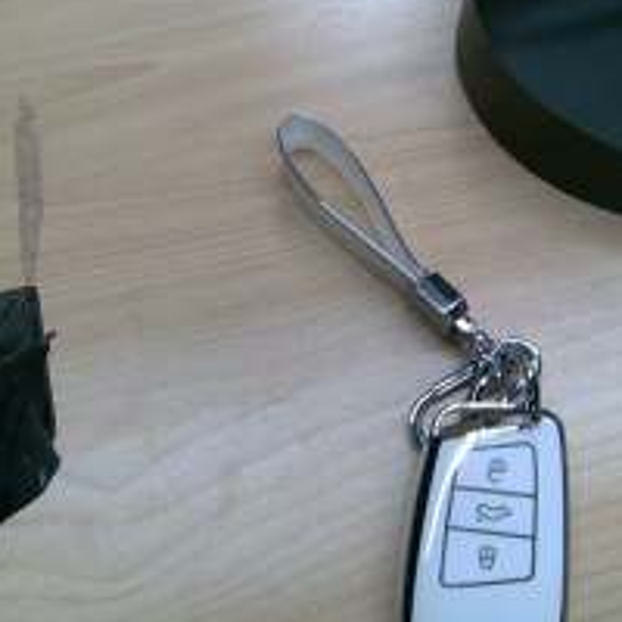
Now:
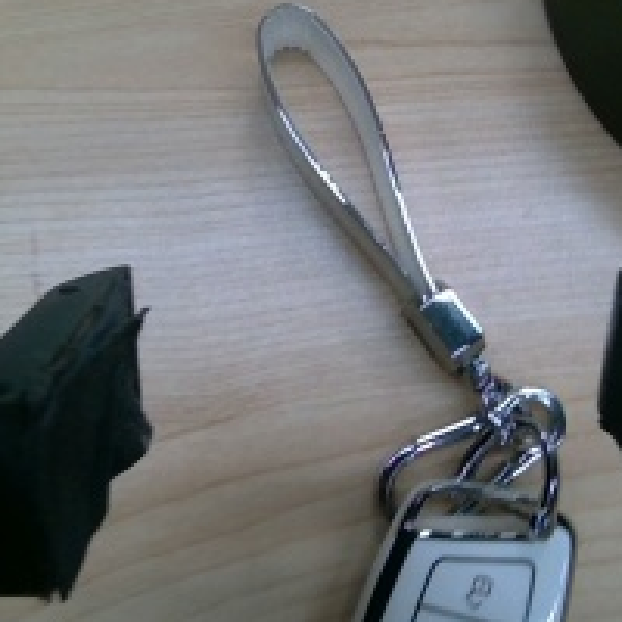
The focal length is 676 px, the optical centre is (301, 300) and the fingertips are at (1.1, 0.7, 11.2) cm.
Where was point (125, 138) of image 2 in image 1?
[191, 219]
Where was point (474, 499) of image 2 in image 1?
[481, 414]
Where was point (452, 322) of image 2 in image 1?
[441, 291]
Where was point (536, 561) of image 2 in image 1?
[534, 442]
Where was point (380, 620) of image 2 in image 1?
[426, 508]
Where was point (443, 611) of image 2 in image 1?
[472, 488]
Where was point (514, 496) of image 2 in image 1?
[510, 405]
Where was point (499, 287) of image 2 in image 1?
[475, 279]
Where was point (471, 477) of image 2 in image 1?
[477, 400]
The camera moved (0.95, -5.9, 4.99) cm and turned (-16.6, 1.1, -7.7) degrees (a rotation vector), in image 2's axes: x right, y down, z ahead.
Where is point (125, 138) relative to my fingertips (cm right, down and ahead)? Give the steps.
Match in image 1: (191, 219)
Lens distortion: small
Without the rotation = (191, 219) rotated by (16.6, -1.1, 7.7) degrees = (194, -10)
Parallax in y = -10 - 138 = -148 px
Pixels from centre = -10 - 300 = -310 px
Depth = (focal length * move down - pixels from centre * move ahead) / parallax = (676 * (-5.9) - (-310) * 4.99) / (-148) = (-3988.4 - (-1546.9)) / (-148) = -2441.5 / (-148) = 16.5 cm
Right of the camera = (x - centre x) * depth / focal length = (125 - 301) * 16.5 / 676 = -4.3 cm
Down from the camera = (y - centre y) * depth / focal length = (138 - 300) * 16.5 / 676 = -4.0 cm
Offset = (right, down, depth) - fingertips = (-4.3, -4.0, 16.5) - (1.1, 0.7, 11.2) = (-5.4, -4.7, 5.3) cm
If I closed now, would that point be between the fingertips? no
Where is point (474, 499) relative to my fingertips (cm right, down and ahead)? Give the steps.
Match in image 1: (481, 414)
Lens distortion: small
Without the rotation = (481, 414) rotated by (16.6, -1.1, 7.7) degrees = (462, 239)
Parallax in y = 239 - 499 = -260 px
Pixels from centre = 239 - 300 = -61 px
Depth = (focal length * move down - pixels from centre * move ahead) / parallax = (676 * (-5.9) - (-61) * 4.99) / (-260) = (-3988.4 - (-304.39)) / (-260) = -3684.01 / (-260) = 14.2 cm
Right of the camera = (x - centre x) * depth / focal length = (474 - 301) * 14.2 / 676 = 3.6 cm
Down from the camera = (y - centre y) * depth / focal length = (499 - 300) * 14.2 / 676 = 4.2 cm
Offset = (right, down, depth) - fingertips = (3.6, 4.2, 14.2) - (1.1, 0.7, 11.2) = (2.5, 3.5, 3.0) cm
If I closed now, would that point be between the fingertips? no
